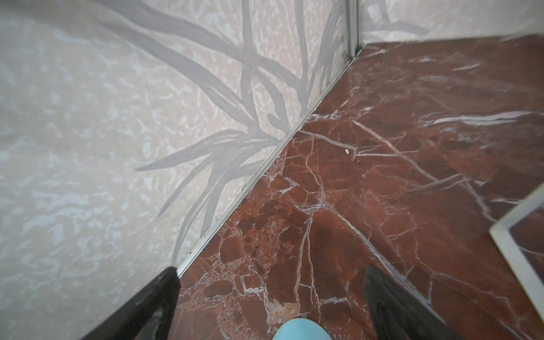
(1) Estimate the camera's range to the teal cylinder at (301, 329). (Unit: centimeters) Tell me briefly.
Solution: The camera is separated from the teal cylinder at (301, 329) by 17.5 centimeters.
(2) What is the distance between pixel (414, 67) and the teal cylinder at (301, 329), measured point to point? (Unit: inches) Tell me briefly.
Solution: A string stretched from pixel (414, 67) to the teal cylinder at (301, 329) would measure 16.0 inches.
